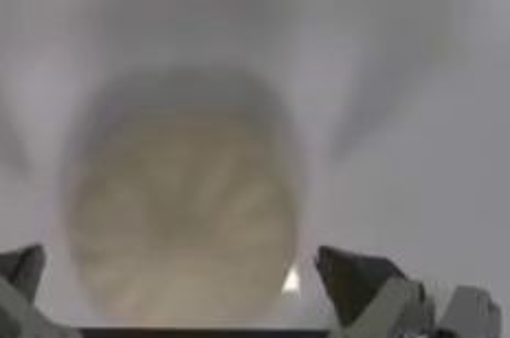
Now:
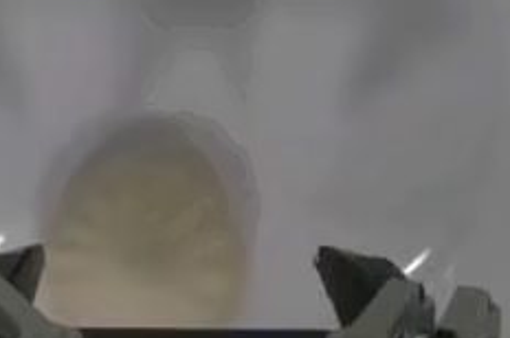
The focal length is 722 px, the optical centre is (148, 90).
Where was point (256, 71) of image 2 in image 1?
[495, 223]
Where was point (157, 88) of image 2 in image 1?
[387, 250]
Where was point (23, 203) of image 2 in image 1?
out of view
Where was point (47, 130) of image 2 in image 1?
[271, 304]
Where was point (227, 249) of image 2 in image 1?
out of view
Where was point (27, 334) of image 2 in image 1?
on the gripper
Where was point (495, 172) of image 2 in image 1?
out of view
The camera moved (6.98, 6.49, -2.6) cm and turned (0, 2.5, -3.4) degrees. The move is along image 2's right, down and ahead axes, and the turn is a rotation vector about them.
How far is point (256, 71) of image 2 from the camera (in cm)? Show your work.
In image 1: (495, 223)
Lens distortion: small
With the camera's turn undone = (495, 223) rotated by (0, -2.5, 3.4) degrees = (449, 239)
Shift in x = 449 − 256 = 193 px
Pixels from centre = 449 − 148 = 301 px
Depth = (focal length × move right − pixels from centre × move ahead) / shift = (722 × 6.98 − 301 × (-2.6)) / 193 = (5039.56 − (-782.6)) / 193 = 5822.16 / 193 = 30.2 cm
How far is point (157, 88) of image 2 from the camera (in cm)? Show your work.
In image 1: (387, 250)
Lens distortion: small
With the camera's turn undone = (387, 250) rotated by (0, -2.5, 3.4) degrees = (343, 261)
Shift in x = 343 − 157 = 186 px
Pixels from centre = 343 − 148 = 195 px
Depth = (focal length × move right − pixels from centre × move ahead) / shift = (722 × 6.98 − 195 × (-2.6)) / 186 = (5039.56 − (-507)) / 186 = 5546.56 / 186 = 29.8 cm
